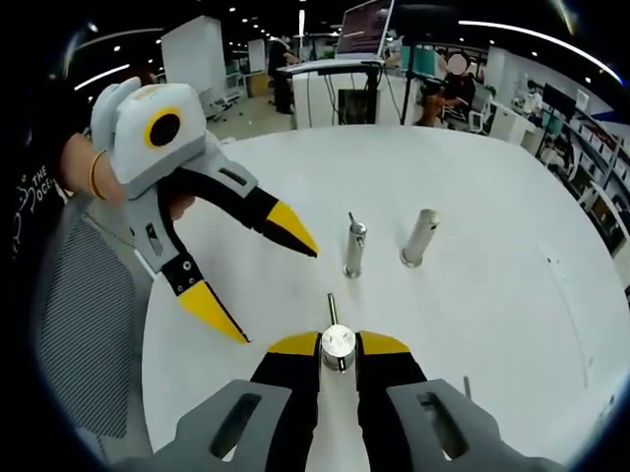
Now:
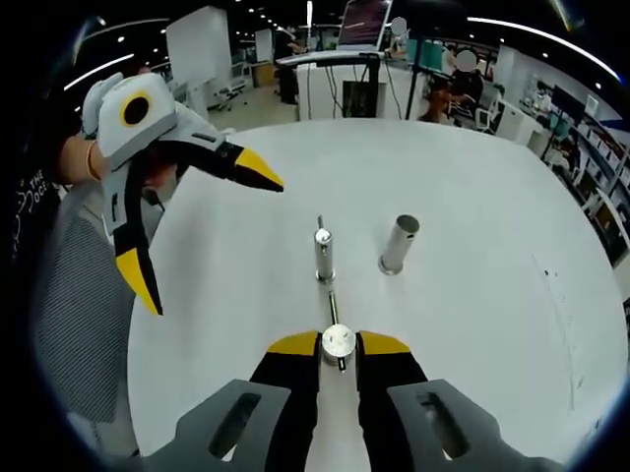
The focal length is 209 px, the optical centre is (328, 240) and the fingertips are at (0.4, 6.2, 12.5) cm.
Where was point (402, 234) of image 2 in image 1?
[426, 226]
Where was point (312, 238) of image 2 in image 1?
[347, 231]
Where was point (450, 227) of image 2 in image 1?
[459, 223]
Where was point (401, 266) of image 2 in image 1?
[421, 259]
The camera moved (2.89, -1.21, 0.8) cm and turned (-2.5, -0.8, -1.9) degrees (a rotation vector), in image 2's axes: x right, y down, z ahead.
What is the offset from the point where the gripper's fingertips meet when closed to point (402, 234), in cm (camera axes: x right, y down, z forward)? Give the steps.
Match in image 1: (426, 226)
Lens distortion: too large to triangulate
Depth by eye ≈ 15.7 cm
Right of the camera ≈ 5.8 cm
Down from the camera ≈ -0.5 cm
From the fingertips = (right, down, depth) − fingertips = (5.8, -0.5, 15.7) − (0.4, 6.2, 12.5) = (5.4, -6.7, 3.2) cm
Would the fingertips close on that exact spot? no
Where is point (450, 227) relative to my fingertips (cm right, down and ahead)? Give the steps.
Match in image 1: (459, 223)
Lens distortion: too large to triangulate
Depth by eye ≈ 23.9 cm
Right of the camera ≈ 15.9 cm
Down from the camera ≈ -1.6 cm
From the fingertips = (right, down, depth) − fingertips = (15.9, -1.6, 23.9) − (0.4, 6.2, 12.5) = (15.5, -7.8, 11.4) cm
Would the fingertips close on that exact spot? no
